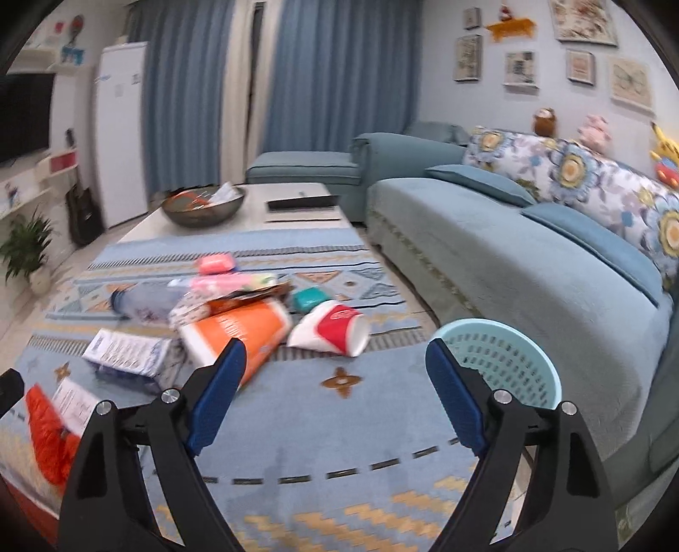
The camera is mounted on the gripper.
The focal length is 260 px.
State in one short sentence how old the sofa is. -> I can't tell the sofa's age from a photo.
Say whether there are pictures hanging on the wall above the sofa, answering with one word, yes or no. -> Yes
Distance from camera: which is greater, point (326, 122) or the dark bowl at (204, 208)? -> Point (326, 122).
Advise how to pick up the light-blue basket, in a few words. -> Grip it gently by the rim.
